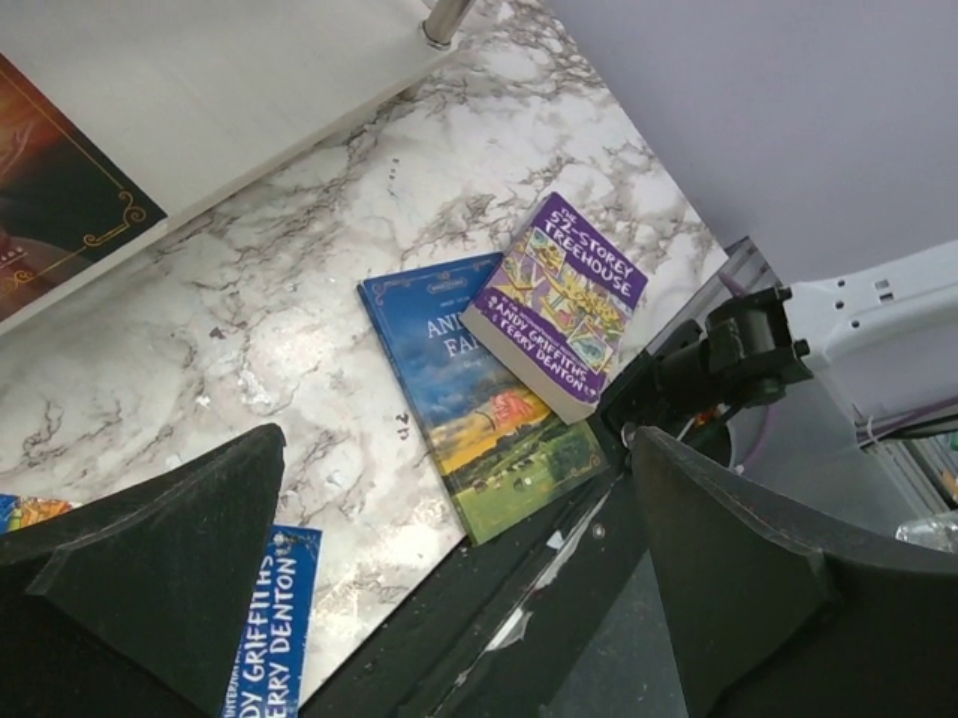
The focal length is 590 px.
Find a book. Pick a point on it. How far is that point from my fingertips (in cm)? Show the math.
Where the fingertips would meet: pixel (457, 440), depth ~ 14.9 cm
Book: pixel (506, 456), depth ~ 44.8 cm
Ahead = object depth - fingertip depth = 44.8 - 14.9 = 29.9 cm
Right of the fingertips ~ 2.4 cm
Down from the fingertips ~ 5.0 cm
Distance = sqrt(ahead**2 + right**2 + down**2) = sqrt(29.9**2 + 2.4**2 + 5.0**2) = 30.4 cm
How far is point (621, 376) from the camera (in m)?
0.562
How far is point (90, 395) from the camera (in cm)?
32.5
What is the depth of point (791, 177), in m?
0.700
